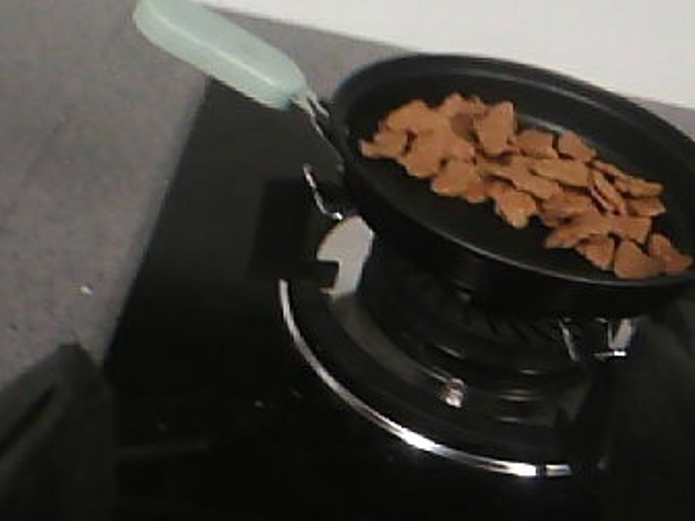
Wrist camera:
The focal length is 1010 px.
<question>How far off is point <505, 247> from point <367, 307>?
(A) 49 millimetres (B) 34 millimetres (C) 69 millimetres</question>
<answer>C</answer>
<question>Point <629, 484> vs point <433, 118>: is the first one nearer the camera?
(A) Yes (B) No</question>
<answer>A</answer>
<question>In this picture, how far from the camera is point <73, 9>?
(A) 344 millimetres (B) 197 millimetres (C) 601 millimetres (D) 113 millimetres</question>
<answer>C</answer>
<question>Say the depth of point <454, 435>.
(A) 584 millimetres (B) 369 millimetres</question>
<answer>B</answer>
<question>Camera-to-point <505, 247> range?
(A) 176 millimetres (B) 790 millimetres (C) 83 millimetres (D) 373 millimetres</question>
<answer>D</answer>
